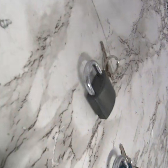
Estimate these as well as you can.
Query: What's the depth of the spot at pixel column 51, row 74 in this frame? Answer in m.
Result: Maybe 0.130 meters.
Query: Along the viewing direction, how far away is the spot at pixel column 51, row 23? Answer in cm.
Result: Around 13.2 centimeters.
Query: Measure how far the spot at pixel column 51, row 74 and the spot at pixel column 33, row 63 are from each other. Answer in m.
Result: Somewhere around 0.018 meters.
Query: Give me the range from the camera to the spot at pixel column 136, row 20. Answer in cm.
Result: It's 29.1 centimeters away.
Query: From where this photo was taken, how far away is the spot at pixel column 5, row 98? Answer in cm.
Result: About 9.6 centimeters from the camera.
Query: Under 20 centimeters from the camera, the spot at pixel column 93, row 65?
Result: yes
